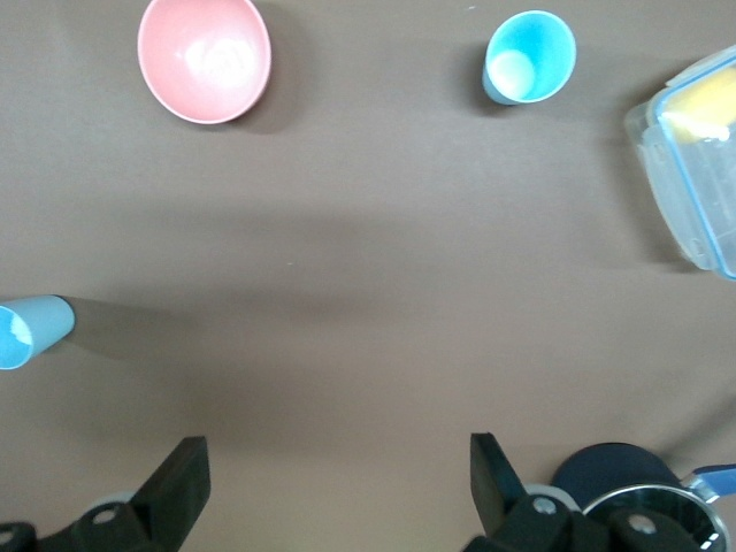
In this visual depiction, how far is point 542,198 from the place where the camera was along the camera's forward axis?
19.58 inches

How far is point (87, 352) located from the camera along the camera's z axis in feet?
1.91

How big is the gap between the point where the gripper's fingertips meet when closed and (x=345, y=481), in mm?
484

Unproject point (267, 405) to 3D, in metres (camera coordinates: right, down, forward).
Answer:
(-0.135, 0.166, 0.579)

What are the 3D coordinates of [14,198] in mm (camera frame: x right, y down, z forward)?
(-437, -98, 541)

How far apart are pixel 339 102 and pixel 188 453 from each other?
43.3 cm

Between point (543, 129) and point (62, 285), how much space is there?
0.61 metres

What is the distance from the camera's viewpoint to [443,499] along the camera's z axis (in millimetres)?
593

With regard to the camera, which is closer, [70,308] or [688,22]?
[688,22]

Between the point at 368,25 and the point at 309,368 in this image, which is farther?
the point at 309,368

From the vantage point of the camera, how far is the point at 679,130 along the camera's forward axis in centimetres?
42.0

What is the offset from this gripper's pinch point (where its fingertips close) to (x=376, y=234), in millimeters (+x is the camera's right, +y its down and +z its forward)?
(18, -111, 356)

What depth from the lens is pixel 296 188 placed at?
51.4 cm

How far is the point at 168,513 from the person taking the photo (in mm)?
120

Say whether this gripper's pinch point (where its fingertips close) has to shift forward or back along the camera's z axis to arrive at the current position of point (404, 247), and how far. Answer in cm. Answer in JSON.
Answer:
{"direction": "forward", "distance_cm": 35.7}

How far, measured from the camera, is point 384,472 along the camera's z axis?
1.935 ft

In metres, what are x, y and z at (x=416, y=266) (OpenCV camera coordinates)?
(0.054, -0.014, 0.524)

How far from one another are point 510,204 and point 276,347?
0.33 meters

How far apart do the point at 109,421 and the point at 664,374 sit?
2.360ft

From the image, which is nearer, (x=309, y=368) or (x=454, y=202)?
(x=454, y=202)

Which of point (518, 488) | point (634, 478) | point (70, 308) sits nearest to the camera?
point (518, 488)

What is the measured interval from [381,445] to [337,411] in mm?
74

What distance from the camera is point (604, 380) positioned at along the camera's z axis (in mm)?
539

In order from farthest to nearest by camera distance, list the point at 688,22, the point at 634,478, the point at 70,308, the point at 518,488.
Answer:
the point at 70,308 → the point at 634,478 → the point at 688,22 → the point at 518,488

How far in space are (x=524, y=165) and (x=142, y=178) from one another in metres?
0.44

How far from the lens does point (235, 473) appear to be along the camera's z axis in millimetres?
607

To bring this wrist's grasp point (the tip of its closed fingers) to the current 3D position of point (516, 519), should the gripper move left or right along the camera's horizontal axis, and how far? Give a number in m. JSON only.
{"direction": "right", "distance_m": 0.044}
